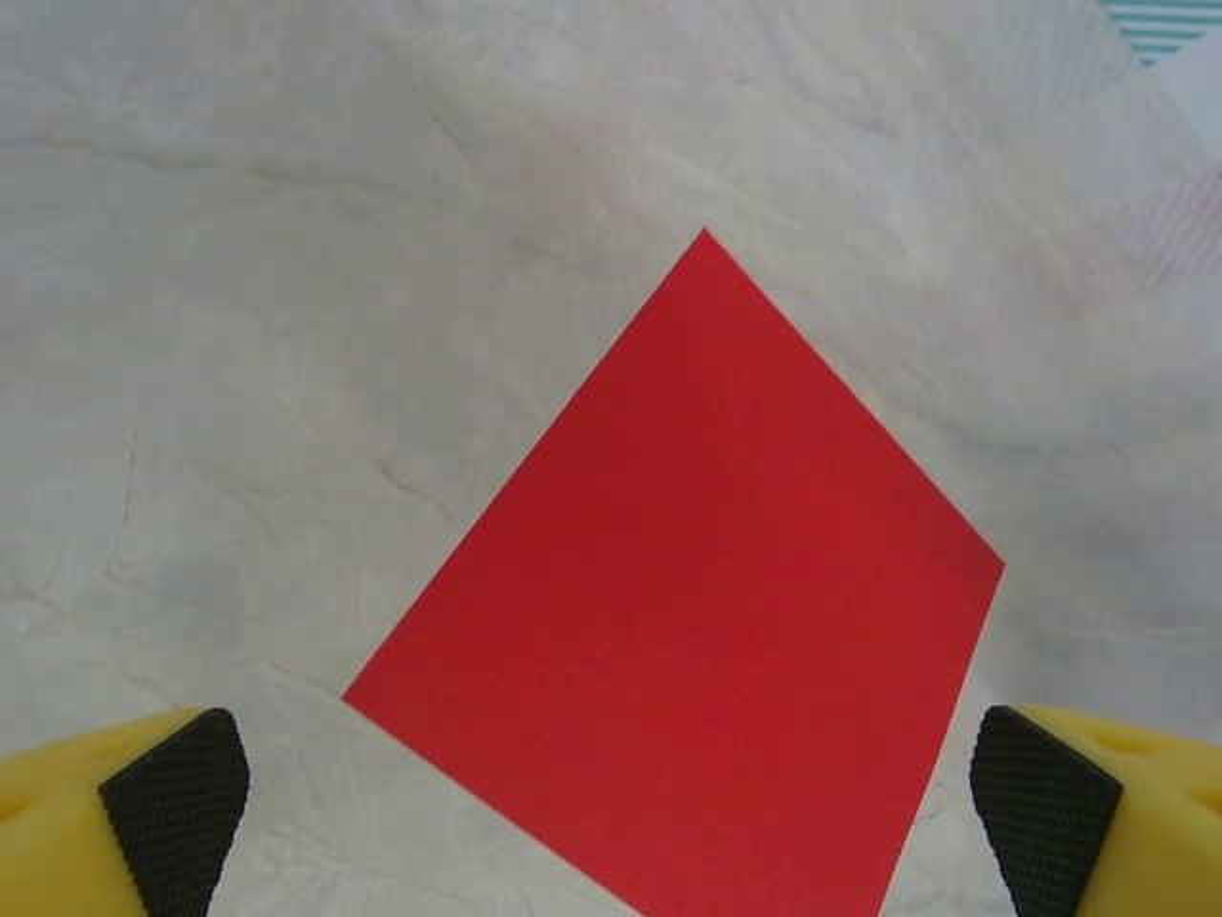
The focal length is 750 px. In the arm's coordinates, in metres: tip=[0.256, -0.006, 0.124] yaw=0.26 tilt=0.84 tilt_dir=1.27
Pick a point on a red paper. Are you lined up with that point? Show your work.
Red paper: at (690, 650)
Going straight down, the gripper lands at: (376, 693)
Offset right in the picture ≈ 0.094 m
Offset up in the picture ≈ 0.009 m
Picture right, in the arm's axes = (cos(yaw), sin(yaw)) = (cos(0.26), sin(0.26)) = (0.966, 0.257)
Picture up, in the arm's axes = (-sin(yaw), cos(yaw)) = (-0.257, 0.966)
Move = offset right · picture right + offset up · picture up = 0.094 · (0.966, 0.257) + 0.009 · (-0.257, 0.966) = (0.088, 0.033) m
Goal = tip + move = (0.256, -0.006) + (0.088, 0.033) = (0.344, 0.027) m
Length of the move = √(0.088² + 0.033²) = 0.094 m
Lined up (within 0.02 m)? 0.094 ≥ 0.02, so no
